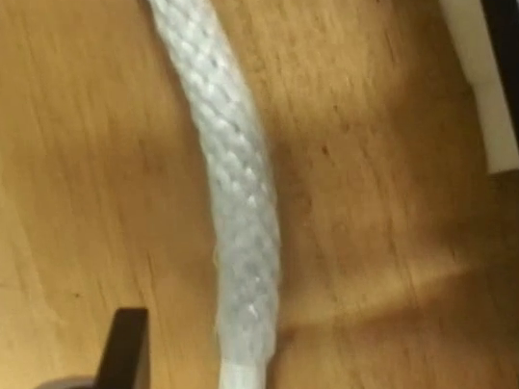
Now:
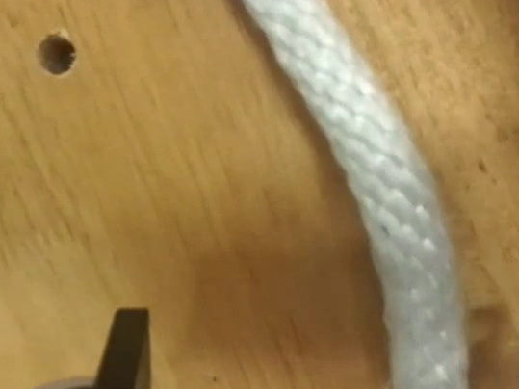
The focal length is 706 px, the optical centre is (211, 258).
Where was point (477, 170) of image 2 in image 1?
[320, 153]
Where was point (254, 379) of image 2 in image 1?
[109, 300]
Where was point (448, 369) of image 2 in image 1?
[258, 308]
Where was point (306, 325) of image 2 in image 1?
[159, 261]
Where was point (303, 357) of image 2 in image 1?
[153, 288]
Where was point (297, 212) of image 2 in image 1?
[164, 163]
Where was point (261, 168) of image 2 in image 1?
[139, 120]
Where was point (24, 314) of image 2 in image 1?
out of view
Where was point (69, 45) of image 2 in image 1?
out of view
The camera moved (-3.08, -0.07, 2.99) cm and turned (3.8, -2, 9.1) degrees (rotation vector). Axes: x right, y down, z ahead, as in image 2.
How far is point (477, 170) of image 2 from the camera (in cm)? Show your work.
Same point in image 1: (320, 153)
Lens distortion: small
Without the rotation = (320, 153) rotated by (-3.8, 2, -9.1) degrees = (330, 182)
Disparity in x = 330 - 477 = -147 px
Pixels from centre = 330 - 211 = 119 px
Depth = (focal length * move right - pixels from centre * move ahead) / disparity = (706 * (-3.08) - 119 * 2.99) / (-147) = (-2174.48 - 355.81) / (-147) = -2530.29 / (-147) = 17.2 cm
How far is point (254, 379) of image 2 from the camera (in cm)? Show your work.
Same point in image 1: (109, 300)
Lens distortion: small
Without the rotation = (109, 300) rotated by (-3.8, 2, -9.1) degrees = (145, 361)
Disparity in x = 145 - 254 = -109 px
Pixels from centre = 145 - 211 = -66 px
Depth = (focal length * move right - pixels from centre * move ahead) / disparity = (706 * (-3.08) - (-66) * 2.99) / (-109) = (-2174.48 - (-197.34)) / (-109) = -1977.14 / (-109) = 18.1 cm
